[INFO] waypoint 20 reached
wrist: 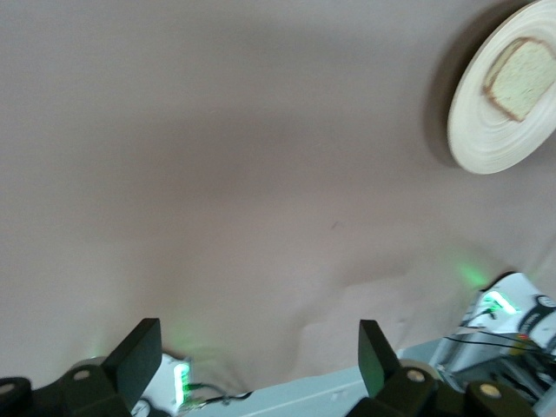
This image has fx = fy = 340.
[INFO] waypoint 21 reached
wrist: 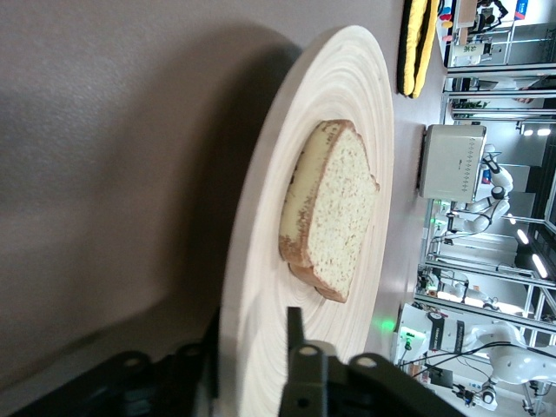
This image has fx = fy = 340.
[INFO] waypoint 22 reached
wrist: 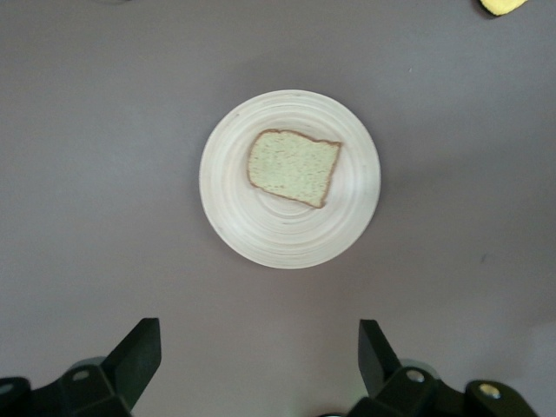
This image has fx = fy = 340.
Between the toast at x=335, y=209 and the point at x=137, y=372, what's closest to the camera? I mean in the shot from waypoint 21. the point at x=137, y=372
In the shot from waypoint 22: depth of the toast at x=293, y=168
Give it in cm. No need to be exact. 57 centimetres
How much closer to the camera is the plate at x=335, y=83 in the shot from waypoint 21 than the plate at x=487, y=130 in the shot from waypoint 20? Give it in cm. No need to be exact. 43 centimetres
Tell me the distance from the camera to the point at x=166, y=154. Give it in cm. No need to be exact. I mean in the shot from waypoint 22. 59 centimetres
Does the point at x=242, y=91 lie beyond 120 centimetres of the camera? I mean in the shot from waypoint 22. no
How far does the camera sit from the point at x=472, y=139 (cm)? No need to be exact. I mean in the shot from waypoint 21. 103 centimetres
